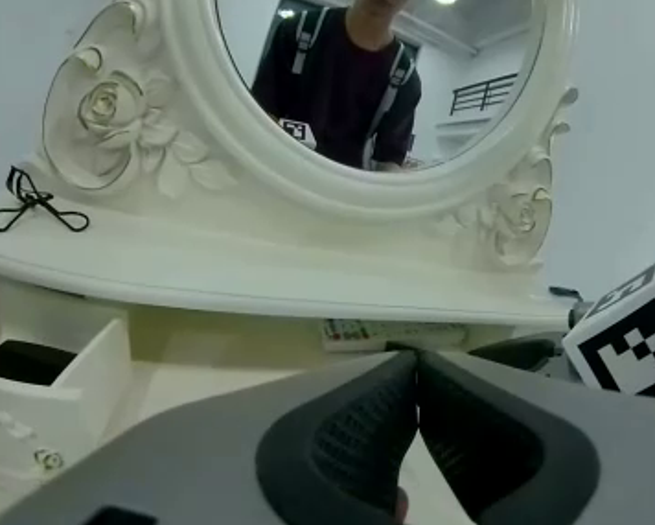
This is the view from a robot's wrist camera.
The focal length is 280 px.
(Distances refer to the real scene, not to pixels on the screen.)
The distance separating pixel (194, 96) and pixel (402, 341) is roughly 32.8 cm.
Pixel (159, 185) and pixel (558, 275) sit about 64.2 cm from each other.
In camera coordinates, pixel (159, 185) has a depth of 26.9 cm.
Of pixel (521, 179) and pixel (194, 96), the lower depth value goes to pixel (194, 96).
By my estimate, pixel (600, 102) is 29.7 cm from the camera.
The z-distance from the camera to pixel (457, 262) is 35.6 cm.
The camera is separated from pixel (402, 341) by 31.4 cm.
